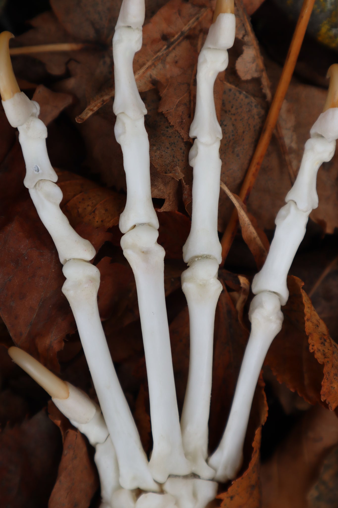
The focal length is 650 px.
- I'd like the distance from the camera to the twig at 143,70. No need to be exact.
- About 0.18 m.
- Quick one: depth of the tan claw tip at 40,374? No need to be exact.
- Somewhere near 0.17 m.
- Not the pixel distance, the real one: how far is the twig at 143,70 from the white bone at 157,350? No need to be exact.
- Best guess: 0.08 m.
